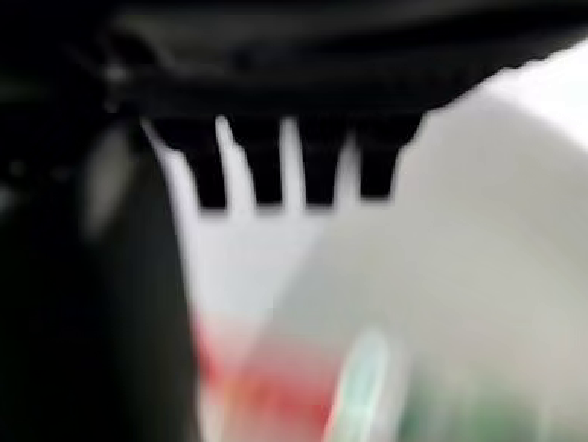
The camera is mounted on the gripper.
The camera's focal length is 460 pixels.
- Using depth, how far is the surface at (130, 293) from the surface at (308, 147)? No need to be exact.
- Around 6cm
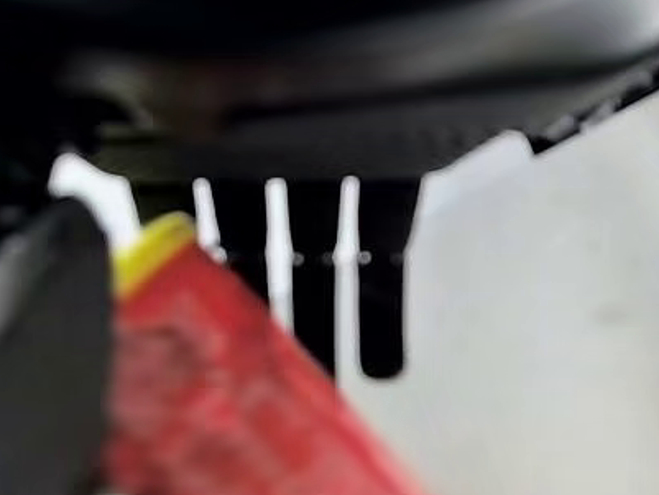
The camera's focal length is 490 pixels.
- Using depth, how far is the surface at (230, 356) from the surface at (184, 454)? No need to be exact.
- Around 2cm
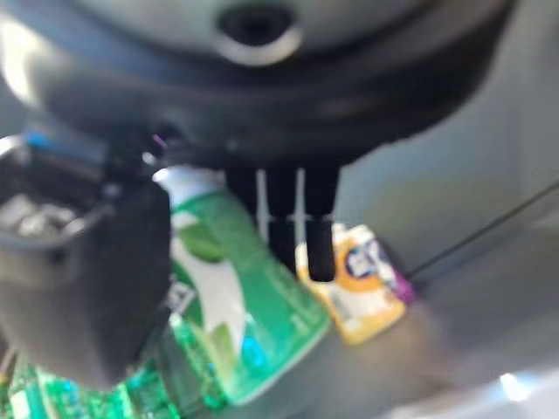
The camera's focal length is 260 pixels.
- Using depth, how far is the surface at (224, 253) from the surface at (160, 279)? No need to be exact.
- Around 2cm
